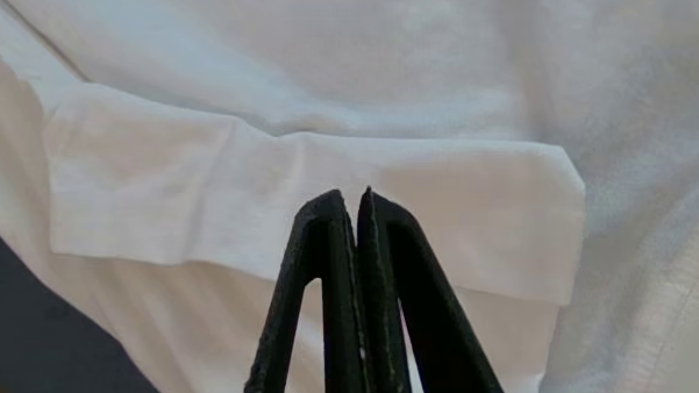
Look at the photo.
In this image, the depth of the surface at (76, 219) is roughly 28.5 cm.
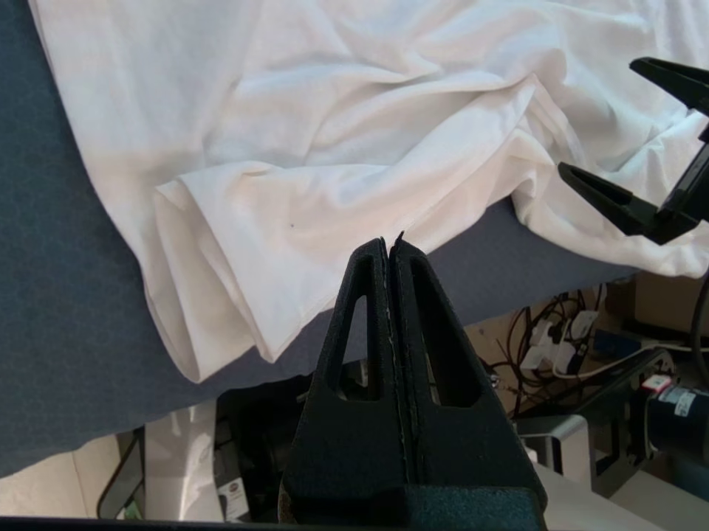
In this image, the depth of the surface at (345, 32) is roughly 25.6 cm.
